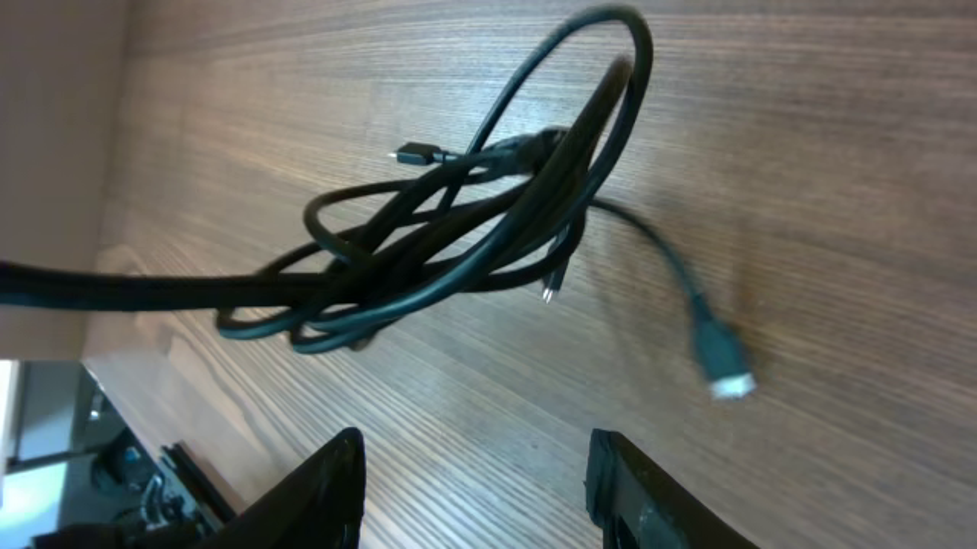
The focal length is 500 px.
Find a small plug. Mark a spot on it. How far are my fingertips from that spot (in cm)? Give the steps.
Where the fingertips would meet: at (482, 455), depth ≈ 9.5 cm
Small plug: at (721, 353), depth ≈ 23.3 cm
Ahead = object depth - fingertip depth = 23.3 - 9.5 = 13.8 cm
Right of the fingertips ≈ 11.3 cm
Down from the fingertips ≈ 0.3 cm
Distance = √(ahead² + right² + down²) = √(13.8² + 11.3² + 0.3²) = 17.8 cm
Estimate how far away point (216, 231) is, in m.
0.556
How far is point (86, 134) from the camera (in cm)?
75.6
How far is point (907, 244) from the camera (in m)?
0.201
